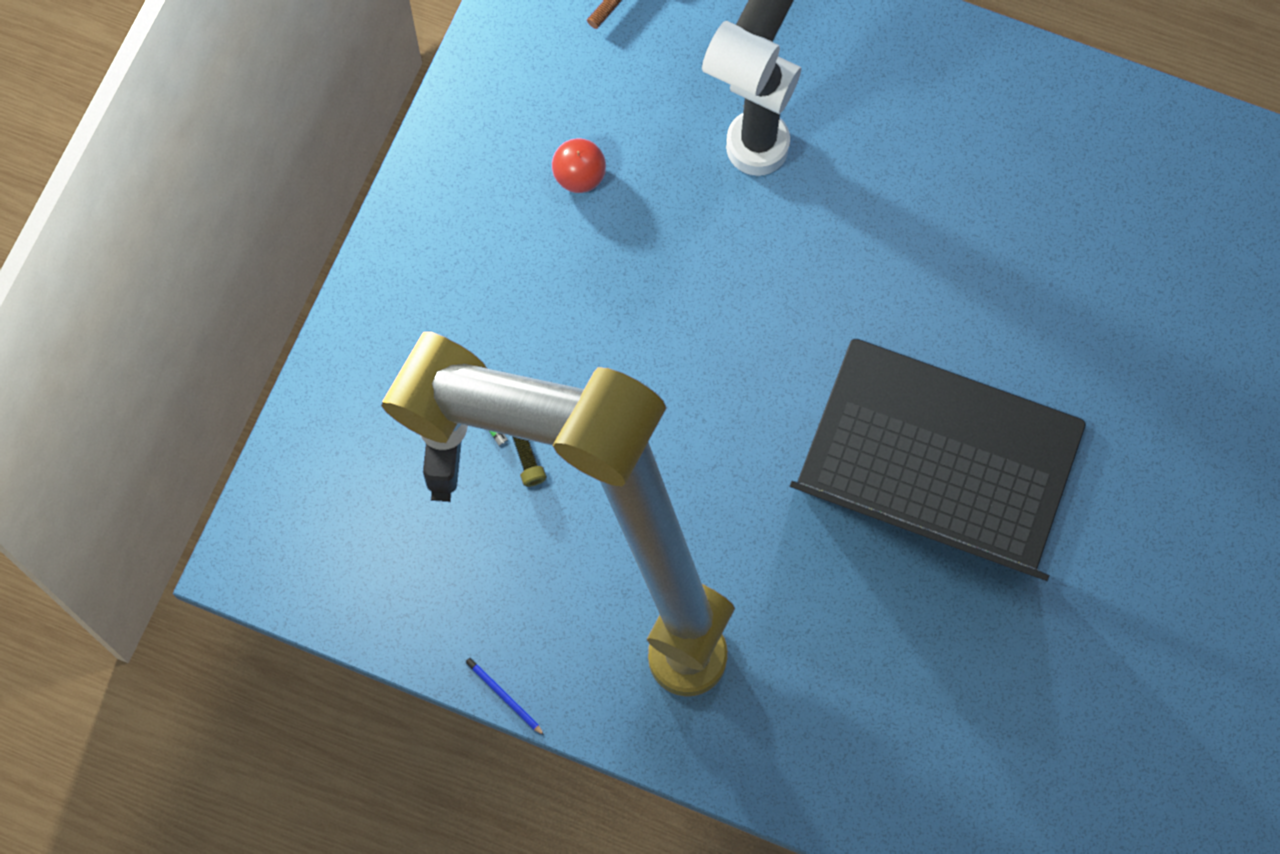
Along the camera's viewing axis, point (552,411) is 6.3 feet out.
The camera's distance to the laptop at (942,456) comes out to 8.8 feet.
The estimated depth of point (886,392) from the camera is 8.9 feet.
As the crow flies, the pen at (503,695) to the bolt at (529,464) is 0.9 feet.
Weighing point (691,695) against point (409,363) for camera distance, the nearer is point (409,363).
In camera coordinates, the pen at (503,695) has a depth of 8.5 feet.
